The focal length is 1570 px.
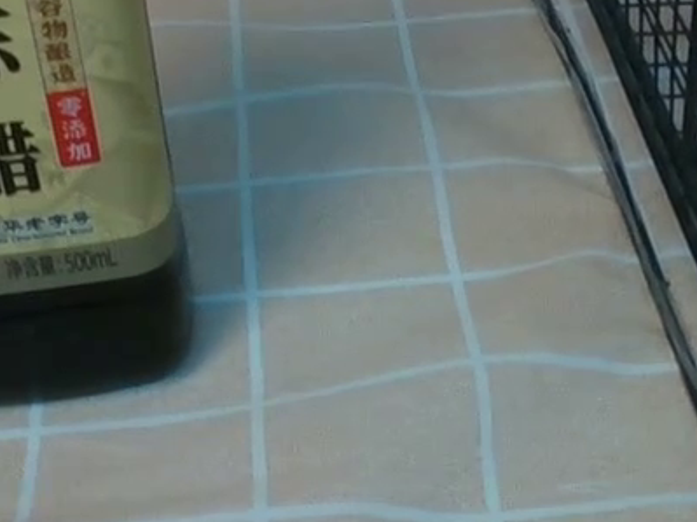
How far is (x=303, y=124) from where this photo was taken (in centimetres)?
41.4

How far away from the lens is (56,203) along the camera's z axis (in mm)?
297

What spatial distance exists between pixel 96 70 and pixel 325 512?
3.71 inches

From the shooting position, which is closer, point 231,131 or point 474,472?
point 474,472

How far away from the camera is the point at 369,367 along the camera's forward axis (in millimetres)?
338

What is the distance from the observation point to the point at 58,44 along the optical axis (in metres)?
0.277

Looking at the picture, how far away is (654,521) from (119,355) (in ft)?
0.373

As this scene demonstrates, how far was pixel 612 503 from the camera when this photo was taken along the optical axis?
303mm

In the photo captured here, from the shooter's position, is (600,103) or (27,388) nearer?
(27,388)

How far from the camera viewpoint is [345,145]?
40.6 centimetres

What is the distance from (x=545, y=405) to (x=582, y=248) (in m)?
0.055

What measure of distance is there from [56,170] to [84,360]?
0.049 meters

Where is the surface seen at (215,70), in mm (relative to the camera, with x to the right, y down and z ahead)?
(-36, -52, 435)

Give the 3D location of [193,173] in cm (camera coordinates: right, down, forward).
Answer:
(-3.9, -2.2, 39.8)

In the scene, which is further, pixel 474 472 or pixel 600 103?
pixel 600 103

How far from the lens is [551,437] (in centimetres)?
31.9

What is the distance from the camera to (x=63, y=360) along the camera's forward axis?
0.323 meters

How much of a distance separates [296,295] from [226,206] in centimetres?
3.9

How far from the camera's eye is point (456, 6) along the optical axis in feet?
1.510

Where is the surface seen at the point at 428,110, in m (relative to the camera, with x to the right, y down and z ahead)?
(0.021, -0.039, 0.416)
